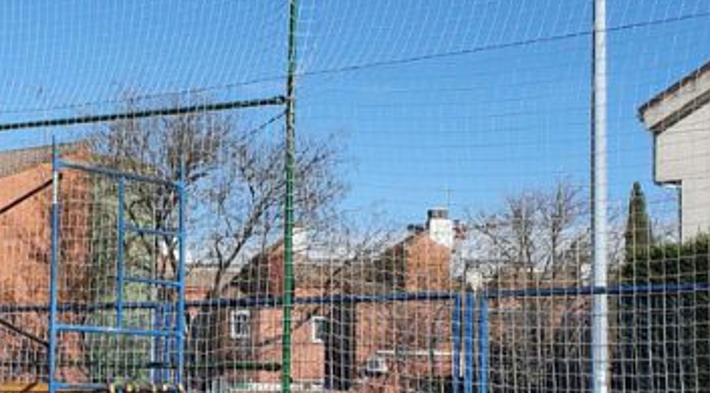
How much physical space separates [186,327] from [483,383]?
2971 mm

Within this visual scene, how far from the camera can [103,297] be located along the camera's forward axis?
23282mm

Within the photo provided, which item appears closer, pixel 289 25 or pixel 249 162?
pixel 289 25

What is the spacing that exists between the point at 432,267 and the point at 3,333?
410 centimetres

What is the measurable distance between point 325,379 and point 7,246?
55.7 ft

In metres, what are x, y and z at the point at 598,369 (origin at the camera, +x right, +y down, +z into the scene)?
(1.55, 1.11, 9.36)

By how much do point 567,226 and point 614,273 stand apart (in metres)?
3.96

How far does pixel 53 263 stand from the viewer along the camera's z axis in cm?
938

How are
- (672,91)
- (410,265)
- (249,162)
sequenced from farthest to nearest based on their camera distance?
(249,162) → (410,265) → (672,91)

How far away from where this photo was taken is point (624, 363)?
10082 millimetres

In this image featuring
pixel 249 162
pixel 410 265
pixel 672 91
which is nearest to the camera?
pixel 672 91

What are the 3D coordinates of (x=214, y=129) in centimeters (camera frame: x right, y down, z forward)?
(-216, -103, 2220)

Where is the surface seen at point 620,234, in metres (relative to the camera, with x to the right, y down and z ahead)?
(2.84, 0.42, 15.80)

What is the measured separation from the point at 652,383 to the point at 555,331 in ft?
2.81

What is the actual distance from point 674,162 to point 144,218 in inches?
605

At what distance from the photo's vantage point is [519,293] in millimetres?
9221

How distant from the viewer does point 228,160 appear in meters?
23.4

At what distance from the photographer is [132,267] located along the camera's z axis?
25.6m

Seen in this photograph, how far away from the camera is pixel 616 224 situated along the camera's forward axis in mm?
15224

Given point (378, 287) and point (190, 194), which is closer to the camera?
point (378, 287)

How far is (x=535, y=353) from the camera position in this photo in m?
9.91

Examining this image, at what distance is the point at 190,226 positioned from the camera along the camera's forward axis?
24430mm

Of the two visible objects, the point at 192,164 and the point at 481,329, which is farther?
the point at 192,164
